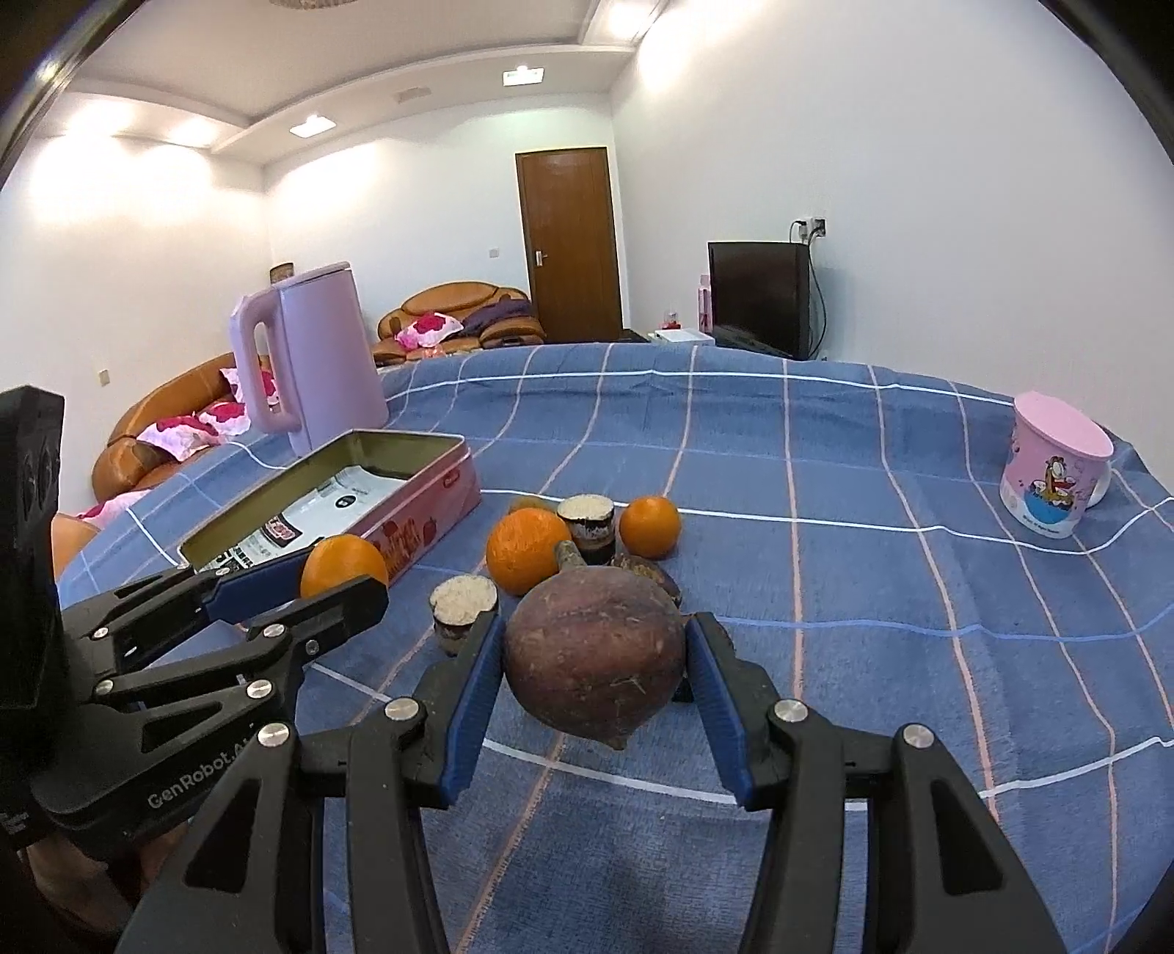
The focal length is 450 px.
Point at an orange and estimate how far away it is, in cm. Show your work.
Location: (650, 525)
Edge pixels: (618, 527), (680, 527)
Apparent size = 680 - 618 = 62 px
True size ≈ 3.4 cm
Distance = focal length · true size / apparent size = 450 · 3.4 / 62 = 24.7 cm
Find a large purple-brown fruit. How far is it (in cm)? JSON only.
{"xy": [596, 637], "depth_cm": 9.8}
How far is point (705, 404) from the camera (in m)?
0.391
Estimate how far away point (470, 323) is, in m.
3.292
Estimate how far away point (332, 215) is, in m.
3.148
